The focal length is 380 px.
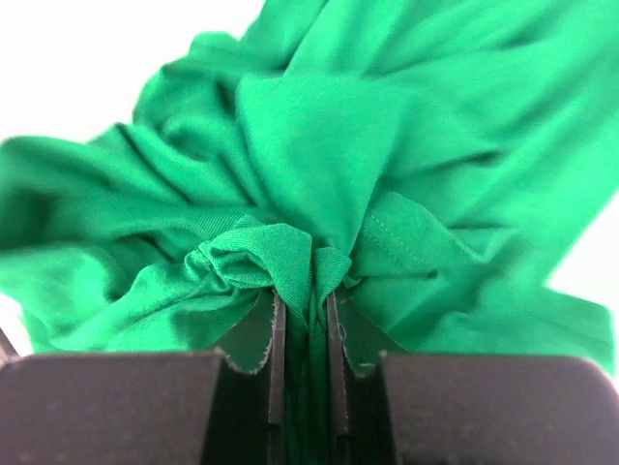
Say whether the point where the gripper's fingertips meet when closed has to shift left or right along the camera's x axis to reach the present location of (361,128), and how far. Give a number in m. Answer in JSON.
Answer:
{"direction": "right", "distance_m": 0.021}

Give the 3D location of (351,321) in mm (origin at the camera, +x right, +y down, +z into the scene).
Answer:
(10, 22, 98)

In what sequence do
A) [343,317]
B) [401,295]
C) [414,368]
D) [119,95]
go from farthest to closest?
[119,95] > [401,295] > [343,317] > [414,368]

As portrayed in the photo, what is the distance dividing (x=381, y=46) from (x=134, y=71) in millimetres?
125

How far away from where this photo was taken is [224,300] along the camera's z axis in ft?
0.438

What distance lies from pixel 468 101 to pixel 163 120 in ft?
0.429

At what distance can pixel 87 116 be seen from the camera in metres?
0.193

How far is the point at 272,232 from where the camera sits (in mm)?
126

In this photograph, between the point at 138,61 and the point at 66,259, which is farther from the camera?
the point at 138,61

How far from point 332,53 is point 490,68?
0.223 ft

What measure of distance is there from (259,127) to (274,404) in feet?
0.360

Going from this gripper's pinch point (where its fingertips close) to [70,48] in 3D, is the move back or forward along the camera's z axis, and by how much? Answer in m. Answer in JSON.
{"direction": "forward", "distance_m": 0.046}

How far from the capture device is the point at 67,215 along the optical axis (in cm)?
16.1

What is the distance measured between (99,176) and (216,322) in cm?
8.3

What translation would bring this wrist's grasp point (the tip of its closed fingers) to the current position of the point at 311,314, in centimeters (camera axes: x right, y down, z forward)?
(0.1, 0.5, -3.1)

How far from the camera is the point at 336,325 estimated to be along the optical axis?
0.095 metres

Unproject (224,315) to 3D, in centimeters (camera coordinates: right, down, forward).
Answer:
(-3.1, 2.7, 13.2)

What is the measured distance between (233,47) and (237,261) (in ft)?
0.331

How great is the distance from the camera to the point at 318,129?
14.7 cm

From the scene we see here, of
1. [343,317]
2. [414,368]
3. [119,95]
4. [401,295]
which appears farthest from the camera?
[119,95]

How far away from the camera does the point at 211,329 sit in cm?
13.1

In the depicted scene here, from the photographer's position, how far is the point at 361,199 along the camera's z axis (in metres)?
0.148

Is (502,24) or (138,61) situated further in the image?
(138,61)

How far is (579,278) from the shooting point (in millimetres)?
178

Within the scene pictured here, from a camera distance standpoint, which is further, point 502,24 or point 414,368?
point 502,24

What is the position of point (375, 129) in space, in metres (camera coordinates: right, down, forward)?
(0.025, -0.042, 0.149)

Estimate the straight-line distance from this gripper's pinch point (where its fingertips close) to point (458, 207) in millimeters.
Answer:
71
